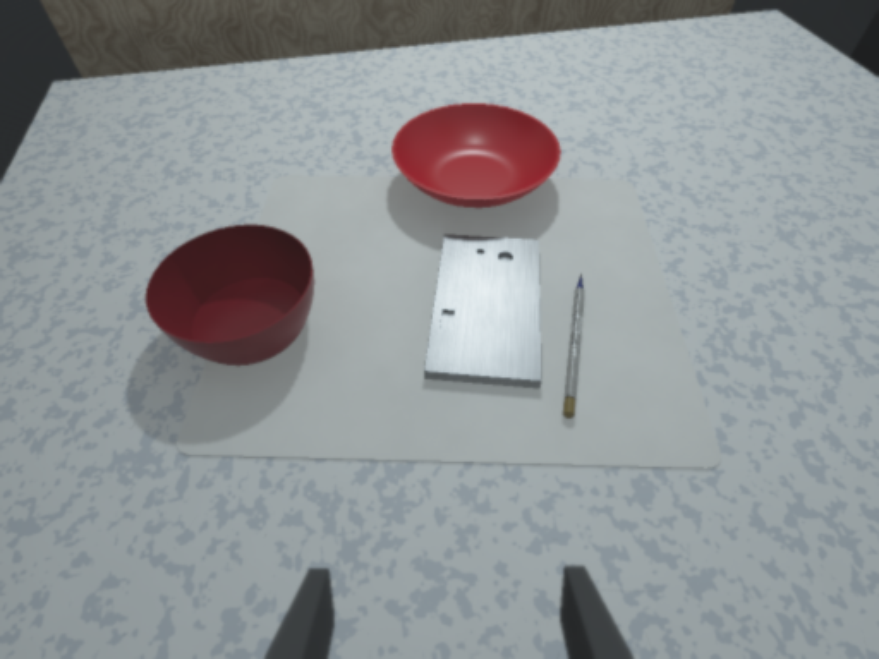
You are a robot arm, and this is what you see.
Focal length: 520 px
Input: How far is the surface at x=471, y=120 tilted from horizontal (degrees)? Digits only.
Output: 52
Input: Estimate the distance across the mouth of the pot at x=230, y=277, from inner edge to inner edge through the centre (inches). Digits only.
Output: 3.9
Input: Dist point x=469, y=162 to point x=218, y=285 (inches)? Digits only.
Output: 9.3
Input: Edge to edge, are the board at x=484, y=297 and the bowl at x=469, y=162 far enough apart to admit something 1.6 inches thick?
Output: Nope
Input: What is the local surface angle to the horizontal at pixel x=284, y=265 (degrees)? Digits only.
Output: 68
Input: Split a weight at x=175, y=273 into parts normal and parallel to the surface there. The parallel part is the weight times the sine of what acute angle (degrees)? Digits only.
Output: 79
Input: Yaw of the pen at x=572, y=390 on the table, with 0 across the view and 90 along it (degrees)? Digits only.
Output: 77
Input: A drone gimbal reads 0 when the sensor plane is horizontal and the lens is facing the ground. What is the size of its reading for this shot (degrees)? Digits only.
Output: 38
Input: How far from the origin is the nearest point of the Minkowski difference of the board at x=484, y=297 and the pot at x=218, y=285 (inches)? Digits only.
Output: 3.0
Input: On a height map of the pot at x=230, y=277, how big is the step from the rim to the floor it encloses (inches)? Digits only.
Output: 1.5
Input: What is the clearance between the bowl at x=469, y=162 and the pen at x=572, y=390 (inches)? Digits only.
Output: 2.9
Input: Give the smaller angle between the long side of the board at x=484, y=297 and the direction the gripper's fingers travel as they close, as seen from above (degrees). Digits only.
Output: 84
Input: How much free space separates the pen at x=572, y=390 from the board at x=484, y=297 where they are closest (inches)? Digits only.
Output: 0.6
